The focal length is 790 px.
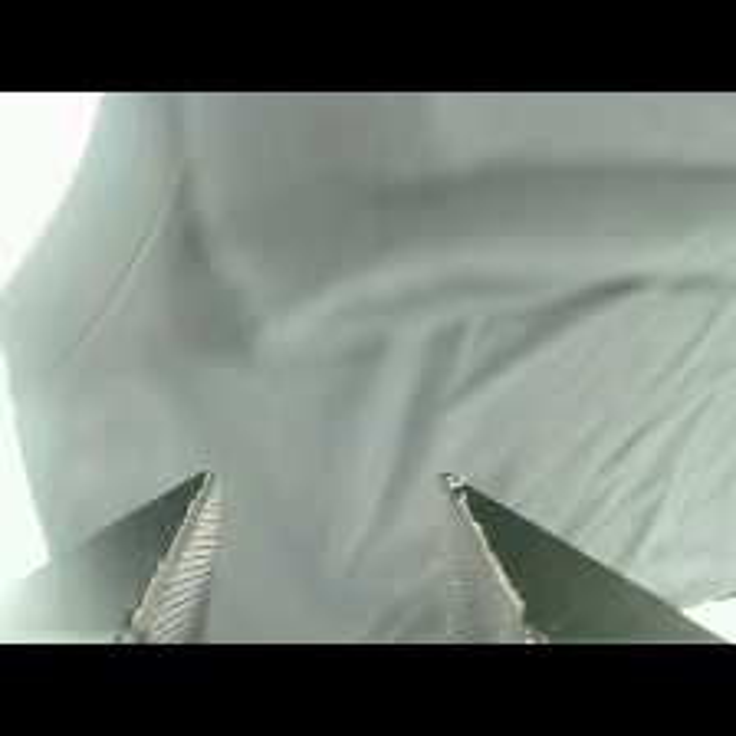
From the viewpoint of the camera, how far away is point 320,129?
0.735 feet

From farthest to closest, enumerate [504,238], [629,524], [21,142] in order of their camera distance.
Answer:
[629,524] > [504,238] > [21,142]

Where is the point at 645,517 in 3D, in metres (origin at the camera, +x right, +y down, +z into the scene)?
(0.159, 0.072, 0.415)

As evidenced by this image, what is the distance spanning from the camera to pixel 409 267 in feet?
0.867

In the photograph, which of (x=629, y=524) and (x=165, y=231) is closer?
(x=165, y=231)

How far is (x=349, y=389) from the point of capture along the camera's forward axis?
0.280 meters

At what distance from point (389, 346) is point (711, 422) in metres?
0.211

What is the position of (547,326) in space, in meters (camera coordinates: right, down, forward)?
(0.080, -0.021, 0.309)

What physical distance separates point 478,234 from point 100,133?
13.0 centimetres

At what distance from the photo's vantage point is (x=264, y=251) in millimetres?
236

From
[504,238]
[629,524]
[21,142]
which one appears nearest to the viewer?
[21,142]

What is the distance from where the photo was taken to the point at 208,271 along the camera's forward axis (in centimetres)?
23.1

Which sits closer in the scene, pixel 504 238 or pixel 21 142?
pixel 21 142

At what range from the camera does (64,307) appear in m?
0.217

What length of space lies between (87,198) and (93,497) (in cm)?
9.9

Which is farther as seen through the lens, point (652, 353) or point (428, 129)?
point (652, 353)

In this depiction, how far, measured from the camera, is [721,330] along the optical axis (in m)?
0.363

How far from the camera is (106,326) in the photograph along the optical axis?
0.226m

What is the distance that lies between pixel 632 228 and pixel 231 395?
0.167 meters

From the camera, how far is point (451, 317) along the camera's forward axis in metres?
0.284

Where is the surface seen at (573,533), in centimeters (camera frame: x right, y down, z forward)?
(11.4, 7.6, 39.1)

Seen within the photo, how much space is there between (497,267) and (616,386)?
10.2 centimetres

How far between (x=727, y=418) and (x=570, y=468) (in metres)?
0.104
